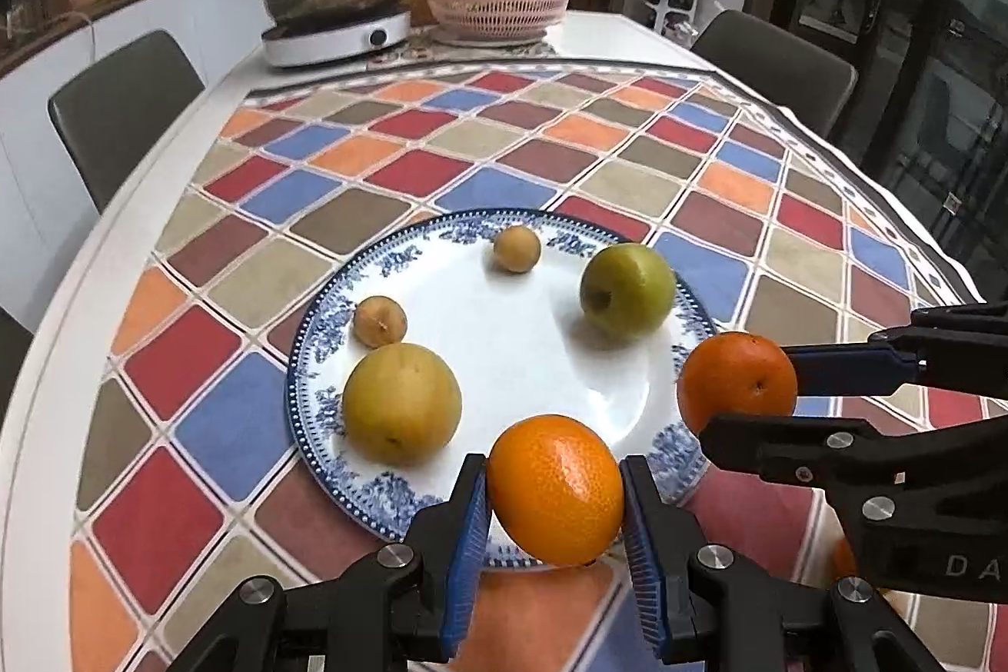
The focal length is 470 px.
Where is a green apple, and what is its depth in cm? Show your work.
Pixel: (627, 290)
Endpoints: (592, 326), (662, 256)
Span in pixels = sqrt((662 - 592)**2 + (326 - 256)**2) = 99 px
True span ~ 5.0 cm
Distance = focal length * true span / span in pixels = 470 * 5.0 / 99 = 23.7 cm
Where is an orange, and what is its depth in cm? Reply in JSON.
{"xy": [557, 488], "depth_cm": 10.2}
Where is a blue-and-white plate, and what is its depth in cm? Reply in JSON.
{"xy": [330, 334], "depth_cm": 22.4}
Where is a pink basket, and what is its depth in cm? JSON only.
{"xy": [495, 8], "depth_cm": 54.2}
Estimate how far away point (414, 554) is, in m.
0.078
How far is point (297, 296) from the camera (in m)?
0.254
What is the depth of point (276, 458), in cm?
18.8
